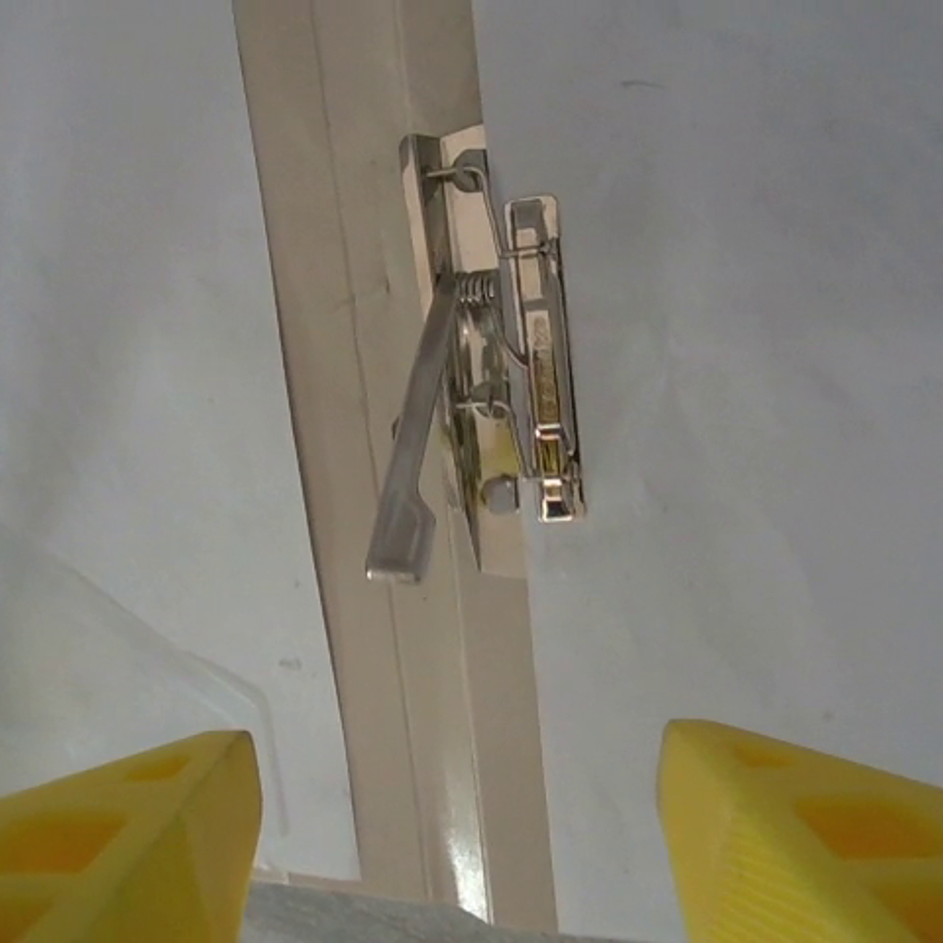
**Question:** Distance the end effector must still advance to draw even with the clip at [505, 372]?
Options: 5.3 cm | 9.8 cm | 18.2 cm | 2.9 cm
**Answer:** 9.8 cm

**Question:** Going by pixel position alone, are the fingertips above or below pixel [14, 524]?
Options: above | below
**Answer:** below

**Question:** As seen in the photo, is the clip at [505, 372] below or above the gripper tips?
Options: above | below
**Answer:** above

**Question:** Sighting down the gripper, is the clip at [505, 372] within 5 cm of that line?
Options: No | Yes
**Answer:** Yes

